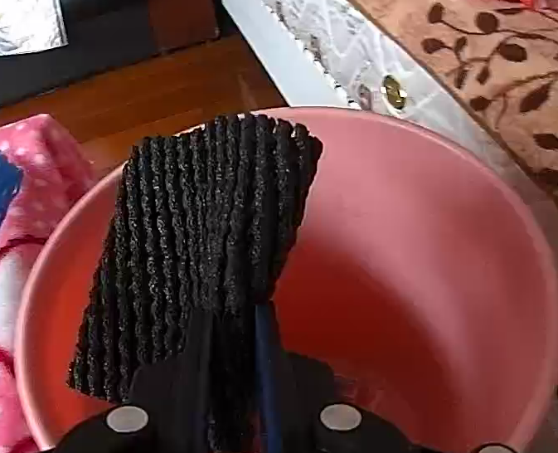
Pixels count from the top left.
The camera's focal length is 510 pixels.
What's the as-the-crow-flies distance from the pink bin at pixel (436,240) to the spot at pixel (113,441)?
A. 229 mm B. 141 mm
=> A
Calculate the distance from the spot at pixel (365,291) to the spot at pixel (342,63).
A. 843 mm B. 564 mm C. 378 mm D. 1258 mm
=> C
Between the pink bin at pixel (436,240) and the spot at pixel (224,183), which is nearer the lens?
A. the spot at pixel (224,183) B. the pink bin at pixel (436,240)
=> A
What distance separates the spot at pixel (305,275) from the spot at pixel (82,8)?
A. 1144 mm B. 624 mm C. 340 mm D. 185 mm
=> A
